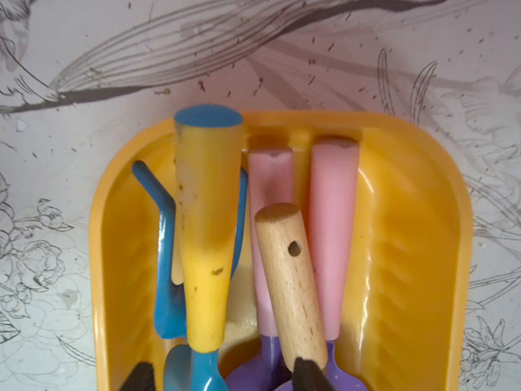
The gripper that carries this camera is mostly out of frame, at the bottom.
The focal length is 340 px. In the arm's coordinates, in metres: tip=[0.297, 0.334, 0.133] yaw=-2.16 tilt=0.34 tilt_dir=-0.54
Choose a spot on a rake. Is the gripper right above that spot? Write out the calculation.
Rake: at (206, 237)
Where the gripper would land: (229, 300)
Error right in the picture ~ -0.009 m
Error up in the picture ~ 0.029 m
Picture right, in the arm's axes = (cos(yaw), sin(yaw)) = (cos(-2.16), sin(-2.16)) = (-0.556, -0.831)
Picture up, in the arm's axes = (-sin(yaw), cos(yaw)) = (0.831, -0.556)
Move = error right * picture right + error up * picture up = -0.009 * (-0.556, -0.831) + 0.029 * (0.831, -0.556) = (0.029, -0.009) m
New position = tip + move = (0.297, 0.334) + (0.029, -0.009) = (0.326, 0.325) m
Length of the move = sqrt(0.029**2 + (-0.009)**2) = 0.030 m
Lined up (within 0.02 m)? 0.030 >= 0.02, so no
